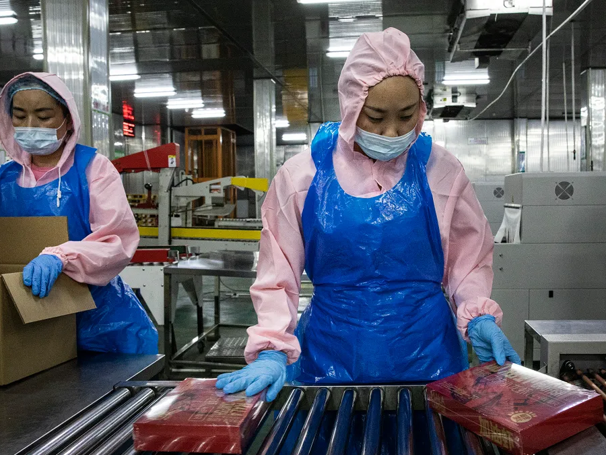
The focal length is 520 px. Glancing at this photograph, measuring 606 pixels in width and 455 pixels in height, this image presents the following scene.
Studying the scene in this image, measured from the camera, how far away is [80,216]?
71.7 inches

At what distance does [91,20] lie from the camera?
13.5ft

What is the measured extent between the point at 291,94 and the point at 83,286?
9576 millimetres

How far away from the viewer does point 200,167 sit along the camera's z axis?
14667 millimetres

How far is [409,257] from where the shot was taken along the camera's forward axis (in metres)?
1.31

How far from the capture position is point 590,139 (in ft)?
26.1

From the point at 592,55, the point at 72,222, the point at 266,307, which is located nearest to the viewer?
the point at 266,307

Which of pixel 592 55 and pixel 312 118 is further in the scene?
pixel 312 118

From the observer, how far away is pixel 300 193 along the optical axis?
1.36 metres

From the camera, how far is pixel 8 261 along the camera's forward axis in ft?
5.21

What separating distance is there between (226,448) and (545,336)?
979 mm

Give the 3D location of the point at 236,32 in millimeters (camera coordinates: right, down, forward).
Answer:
(-826, -2455, 6592)

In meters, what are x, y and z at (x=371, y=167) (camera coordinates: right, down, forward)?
(0.19, -0.16, 1.40)

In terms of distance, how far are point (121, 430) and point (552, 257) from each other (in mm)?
3353

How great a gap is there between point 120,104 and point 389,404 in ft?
40.2

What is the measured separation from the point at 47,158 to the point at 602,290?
11.4ft

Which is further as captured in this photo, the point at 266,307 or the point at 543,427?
the point at 266,307

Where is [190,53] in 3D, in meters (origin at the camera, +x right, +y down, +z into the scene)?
(-1.63, -2.54, 7.71)

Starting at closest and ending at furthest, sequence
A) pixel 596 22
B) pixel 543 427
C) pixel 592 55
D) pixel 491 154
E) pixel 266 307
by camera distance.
pixel 543 427 < pixel 266 307 < pixel 596 22 < pixel 592 55 < pixel 491 154

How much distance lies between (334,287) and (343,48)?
6.54m

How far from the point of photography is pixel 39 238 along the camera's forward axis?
1543 mm

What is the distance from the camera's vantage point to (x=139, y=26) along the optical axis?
21.0ft
